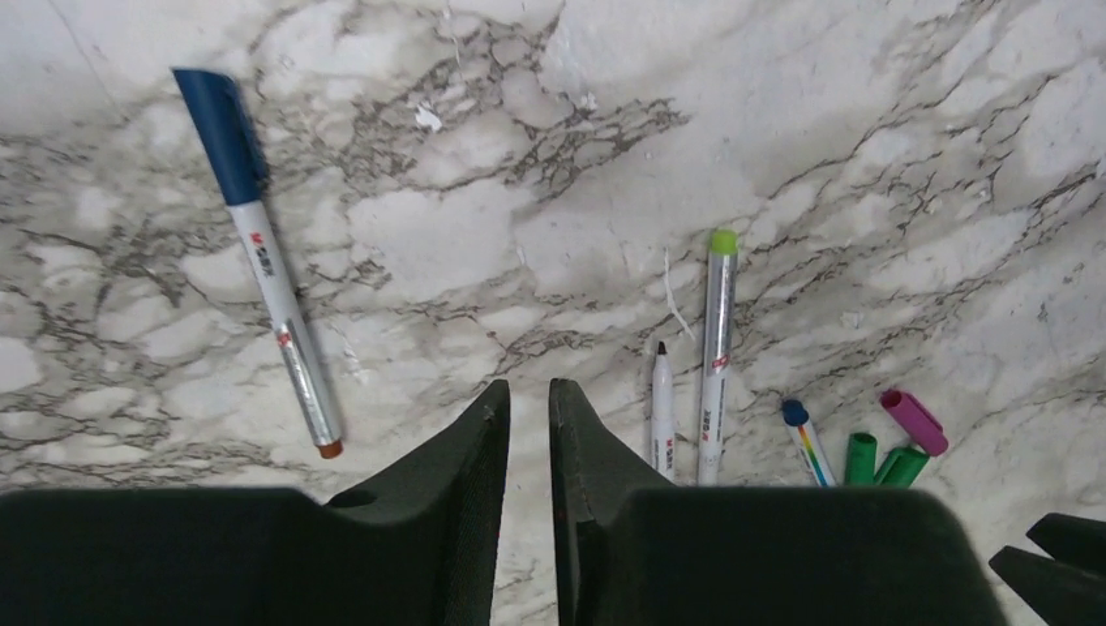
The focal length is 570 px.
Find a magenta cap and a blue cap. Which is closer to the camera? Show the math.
Magenta cap: at (900, 403), depth ≈ 25.5 cm
Blue cap: at (209, 90), depth ≈ 16.9 cm
Comparison: 16.9 < 25.5
Closer to the camera: blue cap
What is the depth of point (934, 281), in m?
0.245
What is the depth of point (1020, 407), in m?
0.280
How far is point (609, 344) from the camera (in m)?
0.231
